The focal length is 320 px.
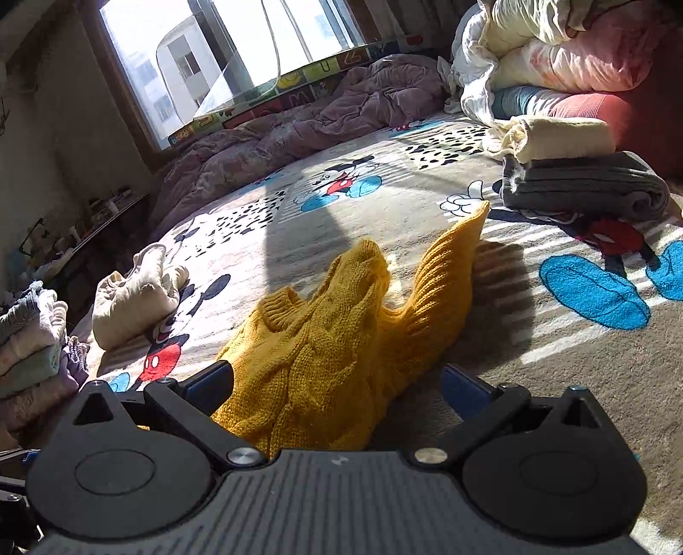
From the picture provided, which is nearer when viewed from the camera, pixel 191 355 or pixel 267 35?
pixel 191 355

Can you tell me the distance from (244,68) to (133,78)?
74.2cm

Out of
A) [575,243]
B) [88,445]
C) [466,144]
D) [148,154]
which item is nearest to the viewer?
[88,445]

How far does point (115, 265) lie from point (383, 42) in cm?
196.2

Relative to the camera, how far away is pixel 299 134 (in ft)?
4.13

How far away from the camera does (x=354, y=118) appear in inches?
48.37

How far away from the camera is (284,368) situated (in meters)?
0.20

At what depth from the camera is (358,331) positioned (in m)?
0.21

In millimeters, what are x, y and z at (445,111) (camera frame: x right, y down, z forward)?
(429, -704, 1072)

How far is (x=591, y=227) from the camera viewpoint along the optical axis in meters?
0.28

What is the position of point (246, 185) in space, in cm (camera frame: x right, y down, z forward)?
(-38.6, -44.3, 127.2)

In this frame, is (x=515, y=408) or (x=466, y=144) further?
(x=466, y=144)

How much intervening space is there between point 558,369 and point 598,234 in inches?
7.94

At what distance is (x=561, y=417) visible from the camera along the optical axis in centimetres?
6.3

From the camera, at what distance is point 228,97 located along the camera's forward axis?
4.704 feet

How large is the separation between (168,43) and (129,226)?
1151mm

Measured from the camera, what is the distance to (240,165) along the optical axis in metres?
1.30

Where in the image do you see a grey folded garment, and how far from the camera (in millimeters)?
[585, 188], 293 millimeters
